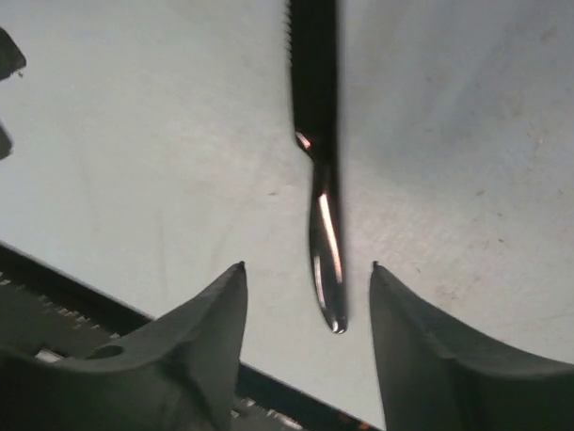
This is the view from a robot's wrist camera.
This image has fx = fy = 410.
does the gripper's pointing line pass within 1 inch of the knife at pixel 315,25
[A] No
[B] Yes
A
